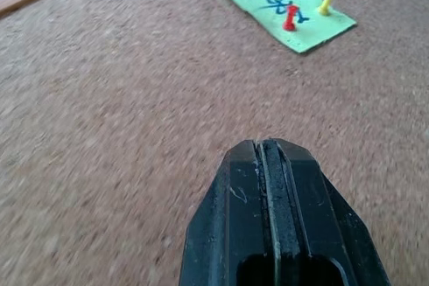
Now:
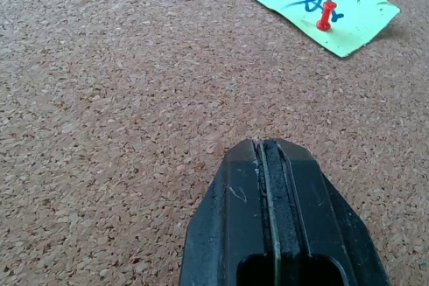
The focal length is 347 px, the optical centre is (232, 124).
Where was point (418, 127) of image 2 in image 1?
[375, 105]
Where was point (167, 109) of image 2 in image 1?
[168, 117]
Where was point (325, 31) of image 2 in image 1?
[291, 32]
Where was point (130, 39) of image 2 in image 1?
[126, 60]
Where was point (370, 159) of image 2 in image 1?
[337, 137]
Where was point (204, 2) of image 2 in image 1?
[183, 17]
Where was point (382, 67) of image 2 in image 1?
[341, 57]
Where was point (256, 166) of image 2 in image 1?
on the gripper
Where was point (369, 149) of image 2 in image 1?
[335, 129]
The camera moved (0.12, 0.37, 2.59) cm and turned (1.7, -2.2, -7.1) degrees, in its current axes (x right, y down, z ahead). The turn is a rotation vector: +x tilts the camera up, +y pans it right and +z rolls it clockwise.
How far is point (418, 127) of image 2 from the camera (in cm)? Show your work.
Same point in image 1: (375, 105)
Lens distortion: small
Without the rotation = (375, 105) rotated by (-1.7, 2.2, 7.1) degrees = (391, 134)
Disparity in x = 391 − 418 = -27 px
Pixels from centre = 391 − 232 = 159 px
Depth = (focal length × move right − pixels from centre × move ahead) ÷ disparity = (347 × 0.12 − 159 × 2.59) ÷ (-27) = (41.64 − 411.81) ÷ (-27) = -370.17 ÷ (-27) = 13.7 cm
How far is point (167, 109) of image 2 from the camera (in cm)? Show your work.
Same point in image 1: (168, 117)
Lens distortion: small
Without the rotation = (168, 117) rotated by (-1.7, 2.2, 7.1) degrees = (182, 120)
Disparity in x = 182 − 167 = 15 px
Pixels from centre = 182 − 232 = -50 px
Depth = (focal length × move right − pixels from centre × move ahead) ÷ disparity = (347 × 0.12 − (-50) × 2.59) ÷ 15 = (41.64 − (-129.5)) ÷ 15 = 171.14 ÷ 15 = 11.4 cm
